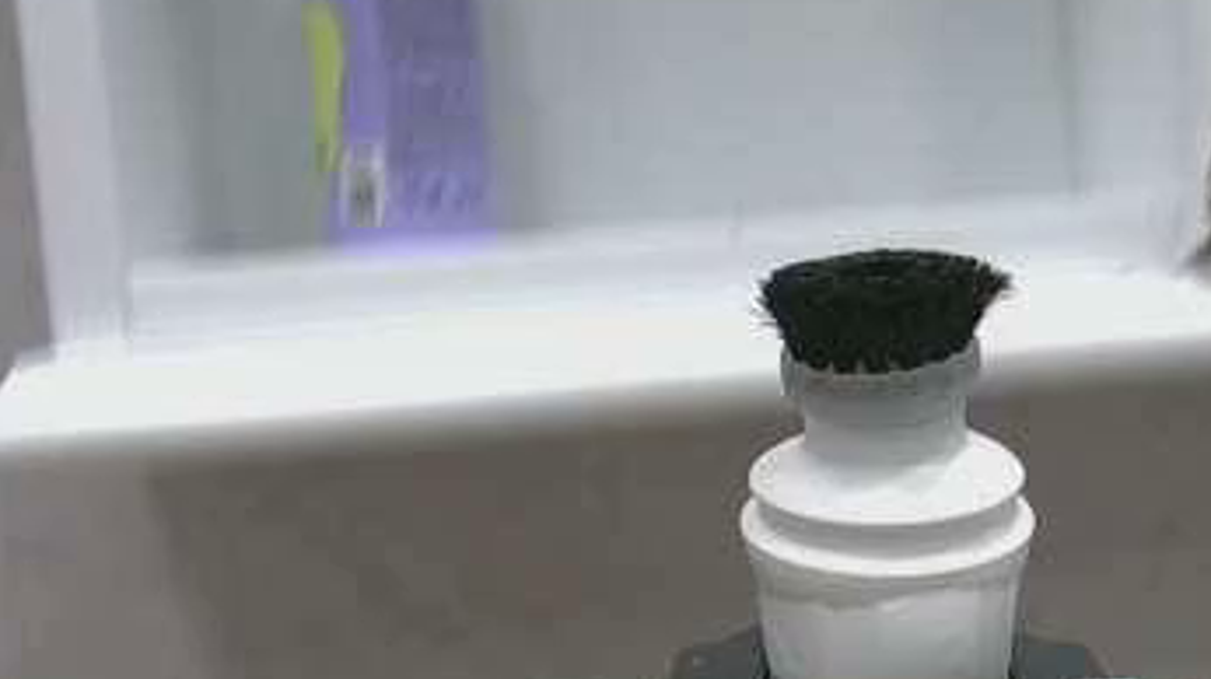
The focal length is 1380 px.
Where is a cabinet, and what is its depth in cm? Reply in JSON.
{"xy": [558, 358], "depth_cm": 31.8}
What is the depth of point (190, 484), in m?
0.42
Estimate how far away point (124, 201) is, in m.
0.32
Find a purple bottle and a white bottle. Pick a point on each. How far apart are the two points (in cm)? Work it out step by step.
Purple bottle: at (400, 15), depth ≈ 34.7 cm
White bottle: at (883, 596), depth ≈ 18.1 cm
Gap in the image plane ≈ 16.3 cm
Depth gap = 34.7 − 18.1 = 16.6 cm
Distance = √(gap in the image plane² + depth gap²) = √(16.3² + 16.6²) = 23.3 cm
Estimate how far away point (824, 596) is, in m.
0.18
